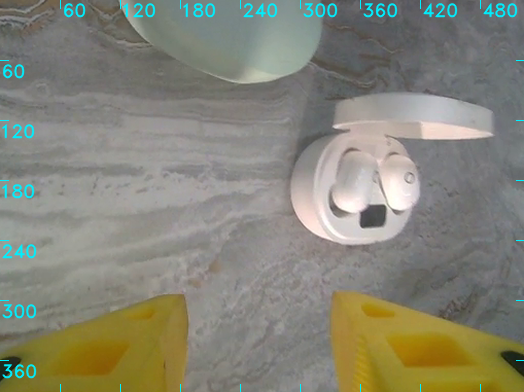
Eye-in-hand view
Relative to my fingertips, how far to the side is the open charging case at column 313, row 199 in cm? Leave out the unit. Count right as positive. 1.9
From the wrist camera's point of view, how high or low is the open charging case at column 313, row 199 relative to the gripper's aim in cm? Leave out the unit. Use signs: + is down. -0.3
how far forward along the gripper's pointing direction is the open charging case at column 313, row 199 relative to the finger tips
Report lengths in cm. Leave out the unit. 4.7
